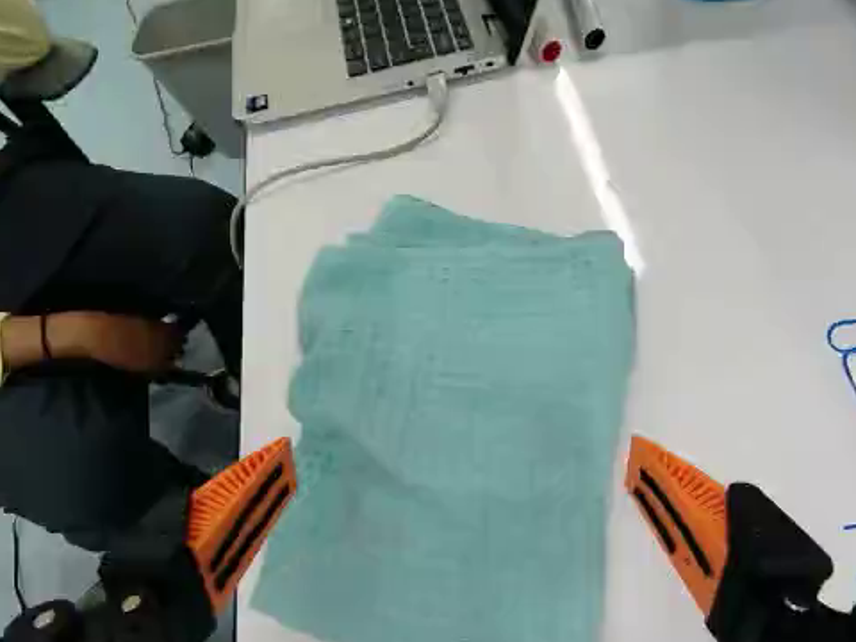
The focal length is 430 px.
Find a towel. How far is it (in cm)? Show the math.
Pixel: (457, 425)
Edges: (293, 416), (610, 466)
Size in the image = sqrt((610 - 293)**2 + (466 - 416)**2) = 321 px
Real size ~ 16.2 cm
Distance = focal length * real size / size in the image = 430 * 16.2 / 321 = 21.7 cm
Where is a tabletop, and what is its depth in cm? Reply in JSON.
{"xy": [724, 266], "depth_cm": 25.5}
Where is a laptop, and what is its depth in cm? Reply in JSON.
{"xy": [286, 27], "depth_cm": 37.2}
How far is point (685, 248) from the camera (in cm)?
26.2
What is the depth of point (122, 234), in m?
0.52
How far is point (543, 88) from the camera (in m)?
0.33
